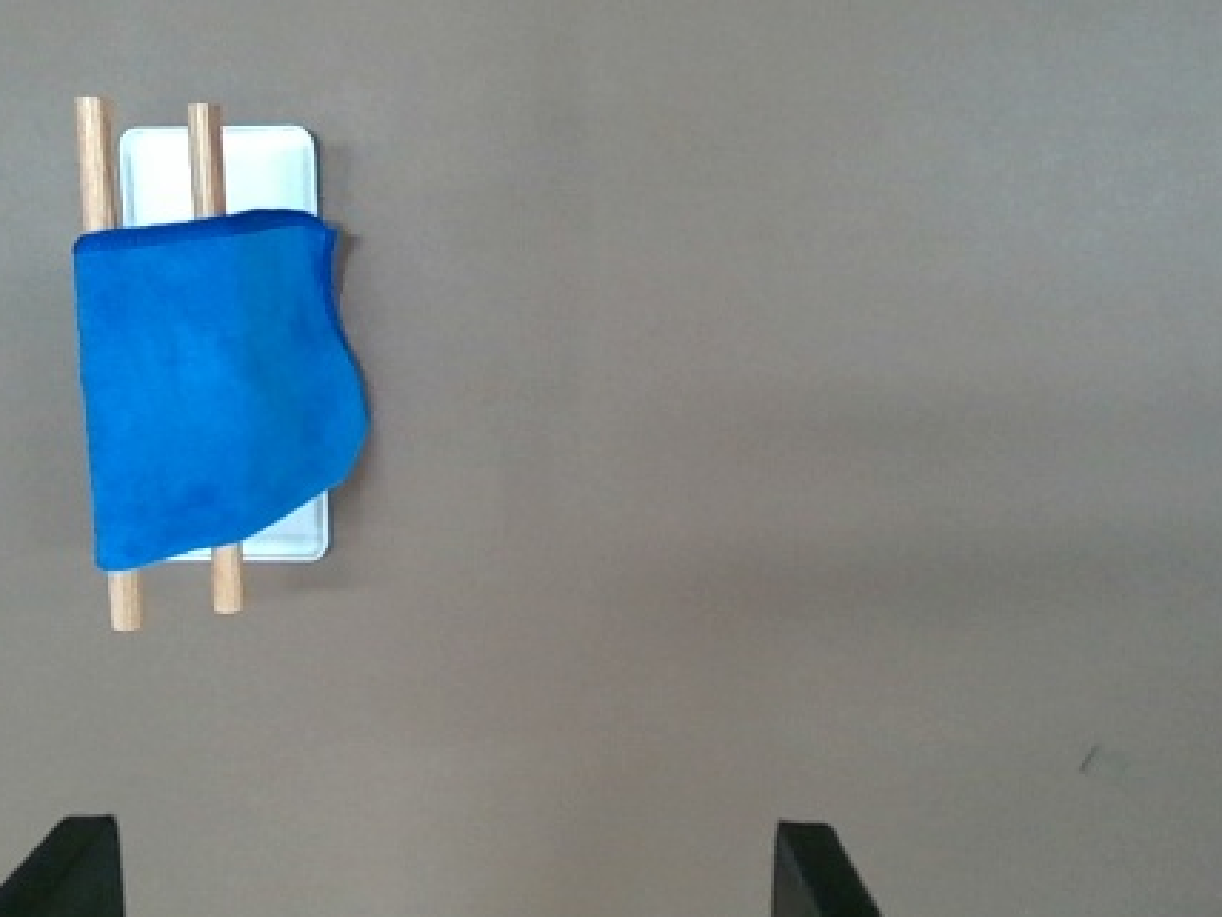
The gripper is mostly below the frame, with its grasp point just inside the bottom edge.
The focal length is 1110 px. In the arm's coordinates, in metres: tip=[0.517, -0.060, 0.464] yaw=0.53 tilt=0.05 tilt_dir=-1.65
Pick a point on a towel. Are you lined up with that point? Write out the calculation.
Towel: at (226, 415)
Where the gripper would land: (523, 472)
Error right in the picture ≈ -0.136 m
Error up in the picture ≈ 0.044 m
Picture right, in the arm's axes = (cos(yaw), sin(yaw)) = (cos(0.53), sin(0.53)) = (0.863, 0.506)
Picture up, in the arm's axes = (-sin(yaw), cos(yaw)) = (-0.506, 0.863)
Move = error right × picture right + error up × picture up = -0.136 × (0.863, 0.506) + 0.044 × (-0.506, 0.863) = (-0.140, -0.031) m
Goal = tip + move = (0.517, -0.060) + (-0.140, -0.031) = (0.377, -0.091) m
Length of the move = √((-0.140)² + (-0.031)²) = 0.143 m
Lined up (within 0.02 m)? 0.143 ≥ 0.02, so no
